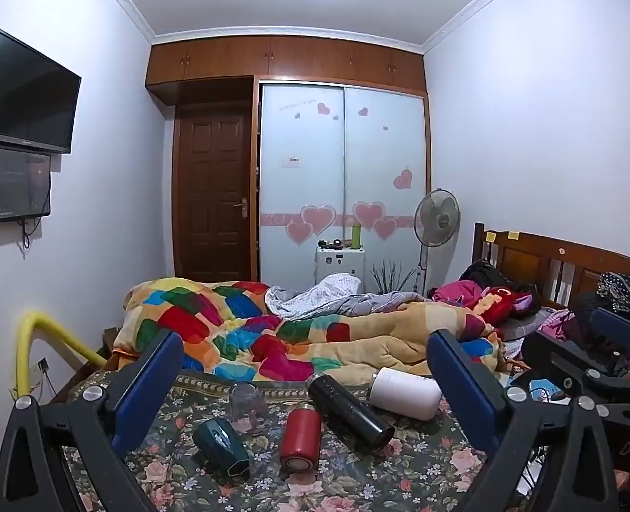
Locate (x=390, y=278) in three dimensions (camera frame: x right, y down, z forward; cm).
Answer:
(66.3, 19.3, 247.9)

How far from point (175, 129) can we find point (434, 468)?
322.4 cm

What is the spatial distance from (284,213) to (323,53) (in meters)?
1.455

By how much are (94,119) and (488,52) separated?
2574mm

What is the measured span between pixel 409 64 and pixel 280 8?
1284 millimetres

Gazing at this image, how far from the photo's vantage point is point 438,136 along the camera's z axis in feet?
7.191

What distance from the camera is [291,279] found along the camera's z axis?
2.413 meters

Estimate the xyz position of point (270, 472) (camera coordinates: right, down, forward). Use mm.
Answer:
(-66, 342, 360)

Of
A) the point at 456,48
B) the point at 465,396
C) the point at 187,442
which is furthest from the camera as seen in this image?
the point at 456,48

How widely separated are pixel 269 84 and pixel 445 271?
2.128 m

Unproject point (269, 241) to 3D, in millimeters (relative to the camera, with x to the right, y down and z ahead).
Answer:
(-371, -121, 2346)

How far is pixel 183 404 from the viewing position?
0.597m

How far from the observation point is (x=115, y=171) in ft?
5.408

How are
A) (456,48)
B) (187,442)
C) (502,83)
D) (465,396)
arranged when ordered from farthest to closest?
(456,48), (502,83), (187,442), (465,396)

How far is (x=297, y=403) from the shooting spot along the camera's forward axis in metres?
0.534

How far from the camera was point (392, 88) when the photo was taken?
219.8cm

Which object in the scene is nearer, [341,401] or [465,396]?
[465,396]

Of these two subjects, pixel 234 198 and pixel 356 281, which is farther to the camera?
pixel 234 198

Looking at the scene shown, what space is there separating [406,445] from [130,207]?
92.47 inches

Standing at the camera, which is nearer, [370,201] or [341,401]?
[341,401]

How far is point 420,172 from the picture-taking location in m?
2.392

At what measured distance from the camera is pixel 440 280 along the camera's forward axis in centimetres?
229.9

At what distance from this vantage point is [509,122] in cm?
131.1
